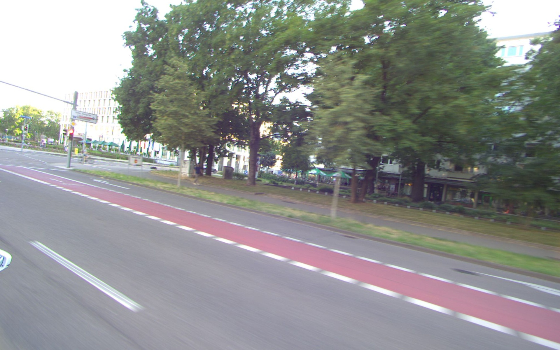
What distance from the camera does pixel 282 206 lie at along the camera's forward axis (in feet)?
49.7

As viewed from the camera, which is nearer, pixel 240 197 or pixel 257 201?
pixel 257 201

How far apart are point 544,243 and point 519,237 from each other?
0.83 m

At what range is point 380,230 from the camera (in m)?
11.7

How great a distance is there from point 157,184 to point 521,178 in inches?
789

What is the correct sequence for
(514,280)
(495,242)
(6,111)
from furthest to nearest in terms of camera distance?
(6,111), (495,242), (514,280)

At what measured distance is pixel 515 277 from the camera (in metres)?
7.19

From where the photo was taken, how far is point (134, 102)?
22628 mm

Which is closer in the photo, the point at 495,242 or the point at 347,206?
the point at 495,242

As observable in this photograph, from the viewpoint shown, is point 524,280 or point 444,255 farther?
point 444,255

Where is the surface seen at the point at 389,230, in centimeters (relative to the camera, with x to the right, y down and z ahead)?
(447, 191, 1193)

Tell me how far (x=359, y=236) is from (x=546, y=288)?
15.8 ft

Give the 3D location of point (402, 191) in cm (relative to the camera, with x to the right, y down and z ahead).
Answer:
(1977, 135, 4694)

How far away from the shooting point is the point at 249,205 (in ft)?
46.5

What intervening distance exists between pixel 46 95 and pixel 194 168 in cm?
1254

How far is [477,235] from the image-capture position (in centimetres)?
1289

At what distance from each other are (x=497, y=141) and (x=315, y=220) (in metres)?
11.1

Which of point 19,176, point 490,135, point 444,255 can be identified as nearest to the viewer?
point 444,255

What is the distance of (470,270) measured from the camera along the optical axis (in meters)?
7.24

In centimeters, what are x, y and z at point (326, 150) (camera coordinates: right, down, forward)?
(186, -131, 1195)

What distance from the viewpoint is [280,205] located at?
1545cm

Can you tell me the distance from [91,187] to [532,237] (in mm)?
20154

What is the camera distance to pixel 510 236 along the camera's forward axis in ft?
41.8
